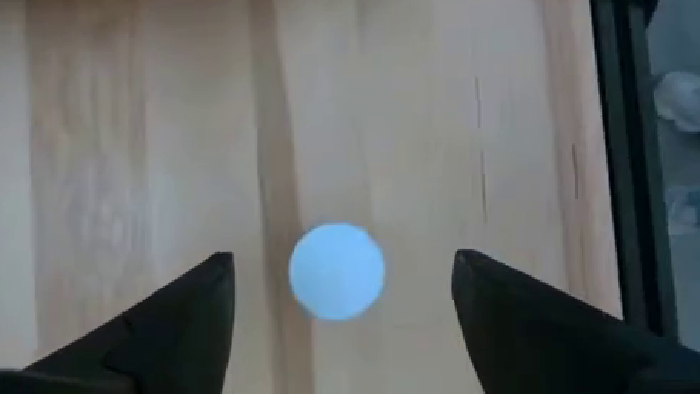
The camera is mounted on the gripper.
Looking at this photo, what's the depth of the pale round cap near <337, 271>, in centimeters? 13.6cm
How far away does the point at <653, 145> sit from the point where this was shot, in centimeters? 21.4cm
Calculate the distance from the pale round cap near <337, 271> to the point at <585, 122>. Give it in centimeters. 13.5cm
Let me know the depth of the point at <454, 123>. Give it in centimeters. 20.5cm
